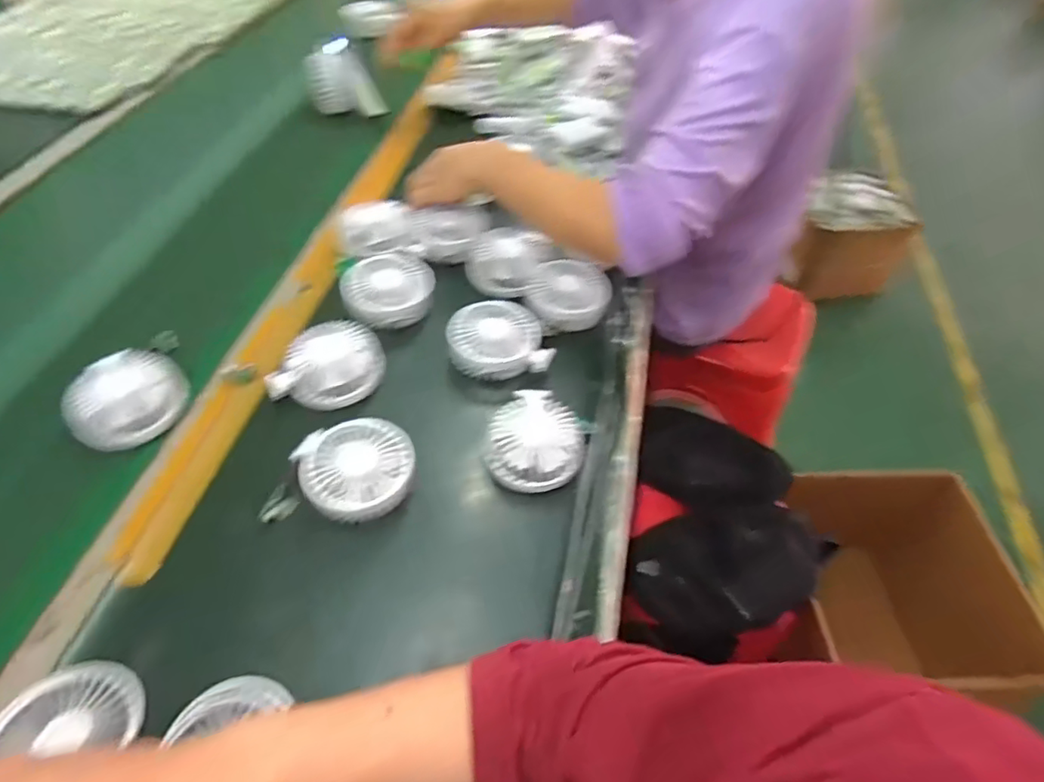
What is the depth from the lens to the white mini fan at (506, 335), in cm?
63.4
